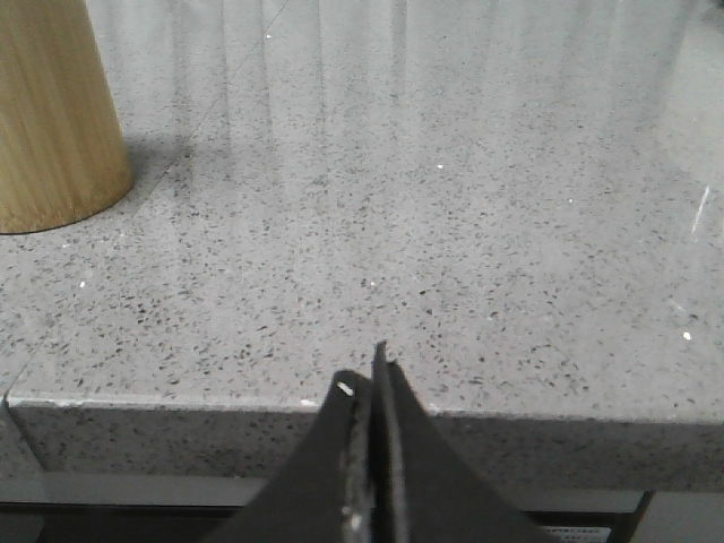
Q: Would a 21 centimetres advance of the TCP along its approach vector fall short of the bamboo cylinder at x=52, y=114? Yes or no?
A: no
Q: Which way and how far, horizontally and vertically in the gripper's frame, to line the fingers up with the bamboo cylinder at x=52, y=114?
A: Go 5.2 inches left and 1.8 inches up.
